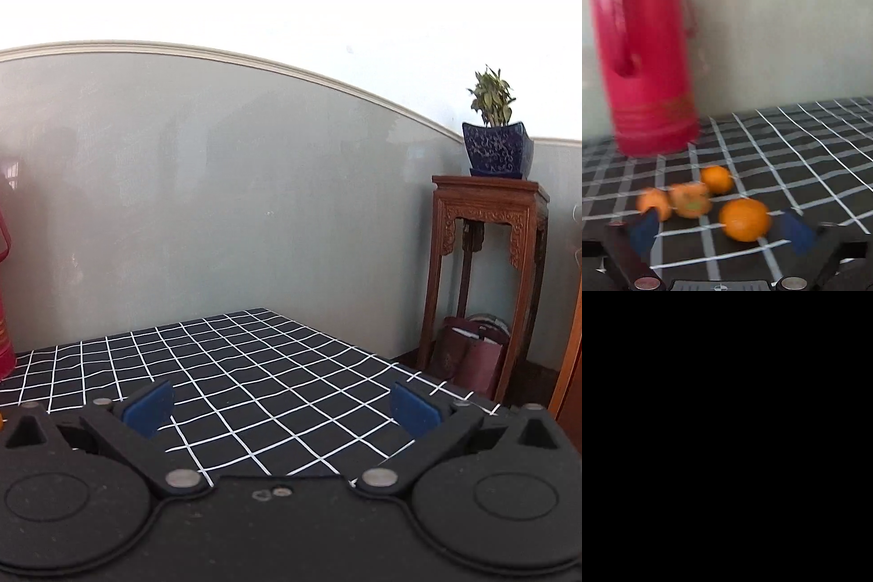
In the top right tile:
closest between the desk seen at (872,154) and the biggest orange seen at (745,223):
biggest orange
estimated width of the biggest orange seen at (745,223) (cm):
4.4
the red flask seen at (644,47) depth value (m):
0.301
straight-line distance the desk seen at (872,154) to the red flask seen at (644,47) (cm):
34.6
